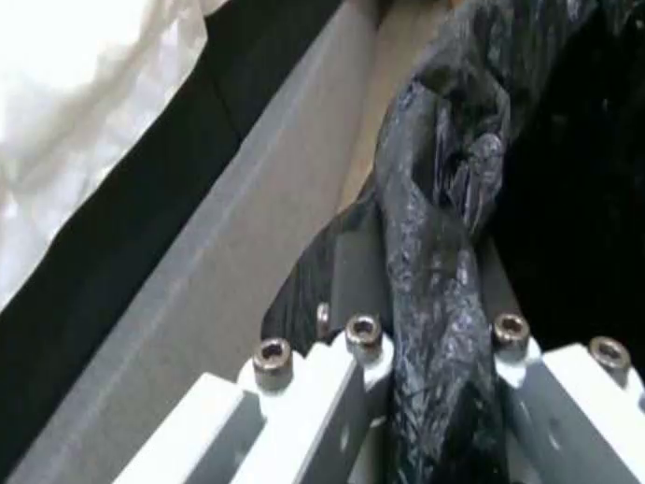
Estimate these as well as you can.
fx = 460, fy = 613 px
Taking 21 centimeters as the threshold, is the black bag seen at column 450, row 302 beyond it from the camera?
no
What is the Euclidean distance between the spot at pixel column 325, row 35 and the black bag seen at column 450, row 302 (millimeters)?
695 millimeters
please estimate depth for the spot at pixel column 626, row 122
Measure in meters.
0.170 meters
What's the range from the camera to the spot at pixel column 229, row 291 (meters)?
0.518 meters
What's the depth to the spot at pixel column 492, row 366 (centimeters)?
8.9 centimeters
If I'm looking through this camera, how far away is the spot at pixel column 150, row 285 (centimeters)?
45.9 centimeters
